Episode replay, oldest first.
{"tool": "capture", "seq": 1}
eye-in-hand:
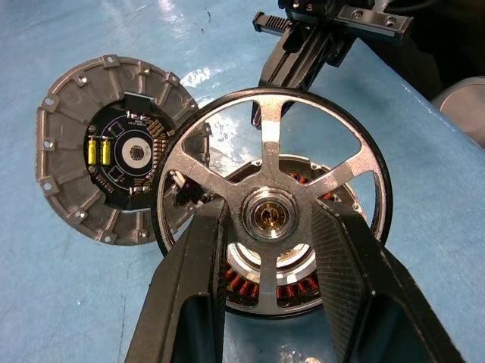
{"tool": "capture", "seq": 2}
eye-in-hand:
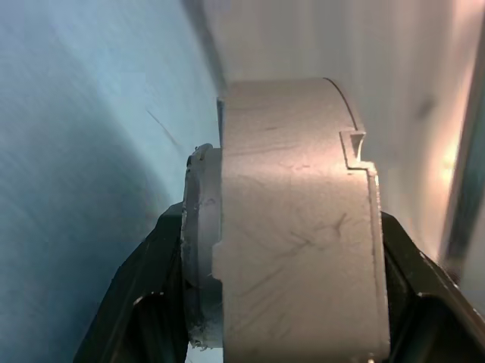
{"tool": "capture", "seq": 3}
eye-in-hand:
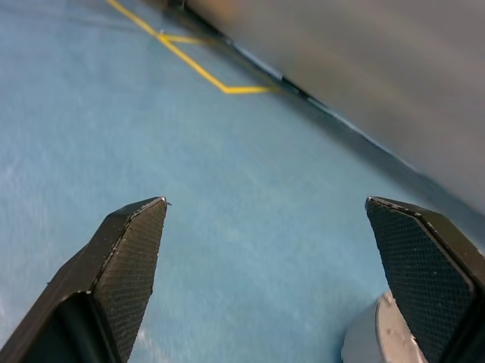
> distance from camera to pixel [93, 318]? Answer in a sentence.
Seen from the camera, pixel [93, 318] lies at a depth of 6.1 centimetres.
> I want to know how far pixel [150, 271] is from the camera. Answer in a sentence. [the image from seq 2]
The camera's distance to pixel [150, 271] comes out to 6.4 centimetres.
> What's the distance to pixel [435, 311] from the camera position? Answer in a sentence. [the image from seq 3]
Pixel [435, 311] has a depth from the camera of 6.8 centimetres.
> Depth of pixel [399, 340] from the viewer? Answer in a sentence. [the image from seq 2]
Pixel [399, 340] has a depth from the camera of 6.5 centimetres.
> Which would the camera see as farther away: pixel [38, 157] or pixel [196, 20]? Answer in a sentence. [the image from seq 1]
Ranking pixel [38, 157] and pixel [196, 20] by depth, the farther comes out as pixel [196, 20].
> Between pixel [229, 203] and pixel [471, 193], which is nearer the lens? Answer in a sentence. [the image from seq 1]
Comparing pixel [471, 193] and pixel [229, 203], the smaller distance from the camera belongs to pixel [229, 203].
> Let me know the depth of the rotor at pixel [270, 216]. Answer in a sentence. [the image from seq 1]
The rotor at pixel [270, 216] appears at a camera distance of 10.4 centimetres.
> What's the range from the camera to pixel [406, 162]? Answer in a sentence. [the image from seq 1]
Seen from the camera, pixel [406, 162] lies at a depth of 20.0 centimetres.
